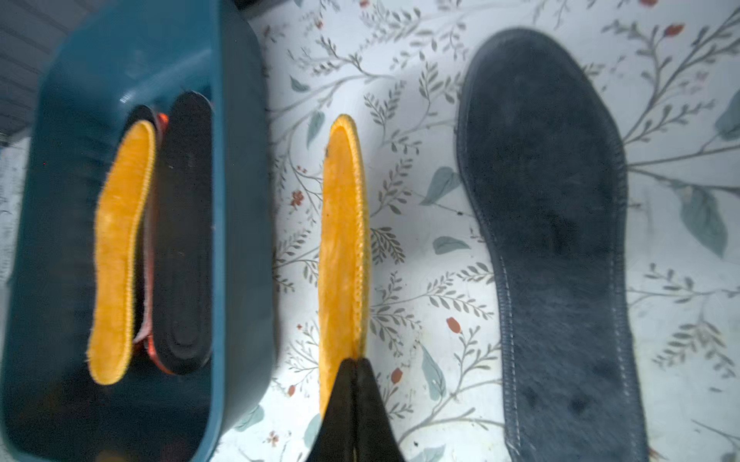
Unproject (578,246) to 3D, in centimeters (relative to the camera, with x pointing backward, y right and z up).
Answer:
(-14.6, 12.4, -1.1)

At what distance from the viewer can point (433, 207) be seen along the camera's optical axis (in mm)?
182

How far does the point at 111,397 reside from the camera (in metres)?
0.252

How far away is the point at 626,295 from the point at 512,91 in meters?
0.129

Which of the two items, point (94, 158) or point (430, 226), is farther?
point (94, 158)

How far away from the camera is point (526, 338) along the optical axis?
149mm

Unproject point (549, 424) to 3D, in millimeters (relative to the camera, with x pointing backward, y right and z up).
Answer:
(-141, 105, -101)

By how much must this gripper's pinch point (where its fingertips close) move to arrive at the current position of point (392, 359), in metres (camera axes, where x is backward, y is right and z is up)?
(-0.083, 0.023, -0.035)

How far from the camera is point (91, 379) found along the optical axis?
260mm

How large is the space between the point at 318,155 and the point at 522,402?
0.211m

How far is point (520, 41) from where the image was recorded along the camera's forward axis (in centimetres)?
17.4

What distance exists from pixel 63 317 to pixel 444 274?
363 millimetres

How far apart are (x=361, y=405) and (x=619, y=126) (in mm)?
199

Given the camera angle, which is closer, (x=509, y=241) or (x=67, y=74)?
(x=509, y=241)

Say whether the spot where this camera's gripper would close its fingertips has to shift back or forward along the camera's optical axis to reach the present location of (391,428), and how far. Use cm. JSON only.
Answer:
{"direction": "back", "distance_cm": 3.2}

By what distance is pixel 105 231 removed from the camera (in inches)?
10.06

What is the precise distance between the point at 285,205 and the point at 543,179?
190 mm

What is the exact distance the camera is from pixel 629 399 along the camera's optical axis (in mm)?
131

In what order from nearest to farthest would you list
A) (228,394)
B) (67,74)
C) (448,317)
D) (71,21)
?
1. (228,394)
2. (448,317)
3. (67,74)
4. (71,21)

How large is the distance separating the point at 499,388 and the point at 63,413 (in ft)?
1.174

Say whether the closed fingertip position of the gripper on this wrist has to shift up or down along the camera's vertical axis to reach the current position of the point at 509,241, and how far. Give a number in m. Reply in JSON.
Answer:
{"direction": "up", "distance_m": 0.042}

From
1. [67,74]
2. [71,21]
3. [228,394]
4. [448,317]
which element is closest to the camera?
[228,394]

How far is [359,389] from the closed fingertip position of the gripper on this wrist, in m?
0.019

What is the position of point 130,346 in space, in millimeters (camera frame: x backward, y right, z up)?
(-228, -200, -99)

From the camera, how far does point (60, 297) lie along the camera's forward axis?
10.12 inches

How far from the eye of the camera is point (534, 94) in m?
0.165
